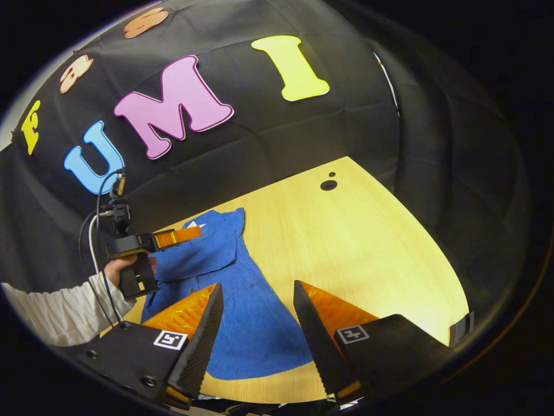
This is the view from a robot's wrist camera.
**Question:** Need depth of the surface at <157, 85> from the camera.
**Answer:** It's roughly 34.9 cm from the lens.

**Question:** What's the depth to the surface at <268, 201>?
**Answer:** The depth is 63.2 cm.

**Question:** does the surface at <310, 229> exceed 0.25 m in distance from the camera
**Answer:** yes

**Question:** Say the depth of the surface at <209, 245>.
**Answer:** It's roughly 53.6 cm from the lens.

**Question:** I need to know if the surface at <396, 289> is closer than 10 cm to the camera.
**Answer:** no

